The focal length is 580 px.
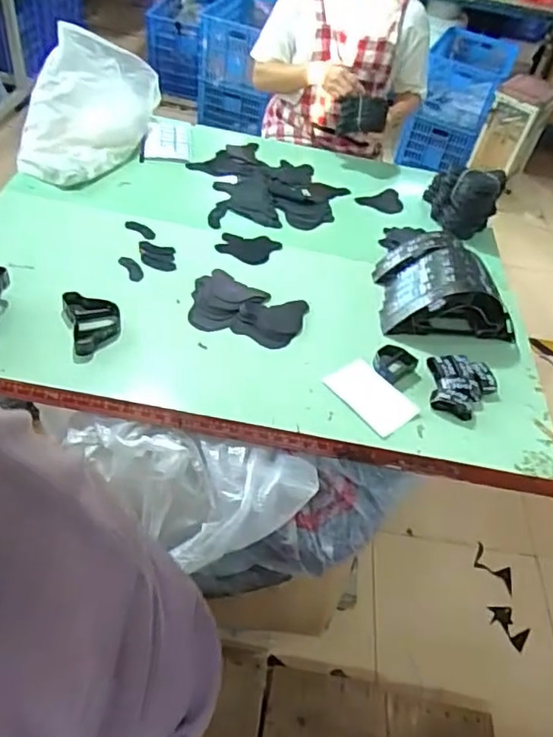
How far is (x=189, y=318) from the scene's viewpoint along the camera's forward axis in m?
1.075

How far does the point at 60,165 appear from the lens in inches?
50.75

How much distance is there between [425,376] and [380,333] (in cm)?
13.2

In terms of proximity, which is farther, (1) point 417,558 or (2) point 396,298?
(1) point 417,558

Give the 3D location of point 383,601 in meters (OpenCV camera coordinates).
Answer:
(0.296, 0.640, 1.589)

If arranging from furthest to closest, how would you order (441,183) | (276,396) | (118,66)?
1. (441,183)
2. (118,66)
3. (276,396)

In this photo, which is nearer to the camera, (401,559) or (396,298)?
(396,298)

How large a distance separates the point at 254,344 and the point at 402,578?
945 mm

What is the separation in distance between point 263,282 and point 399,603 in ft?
3.251

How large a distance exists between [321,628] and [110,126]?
1292 millimetres

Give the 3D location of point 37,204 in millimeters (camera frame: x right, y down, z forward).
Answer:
(-504, -347, 1220)

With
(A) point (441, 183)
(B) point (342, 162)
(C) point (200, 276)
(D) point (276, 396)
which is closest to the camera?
(D) point (276, 396)

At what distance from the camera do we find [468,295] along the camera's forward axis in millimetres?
1105

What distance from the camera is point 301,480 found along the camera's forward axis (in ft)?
3.065

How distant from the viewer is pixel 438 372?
1.088 metres

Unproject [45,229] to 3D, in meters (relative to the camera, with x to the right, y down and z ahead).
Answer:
(-0.464, -0.278, 1.159)

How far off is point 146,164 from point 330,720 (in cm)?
131.6

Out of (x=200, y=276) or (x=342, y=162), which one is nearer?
(x=200, y=276)

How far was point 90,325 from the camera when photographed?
39.57 inches

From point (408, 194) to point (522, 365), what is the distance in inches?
24.12

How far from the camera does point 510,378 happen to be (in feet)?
3.752

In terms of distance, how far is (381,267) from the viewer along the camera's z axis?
50.30 inches

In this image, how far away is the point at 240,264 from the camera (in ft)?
3.970
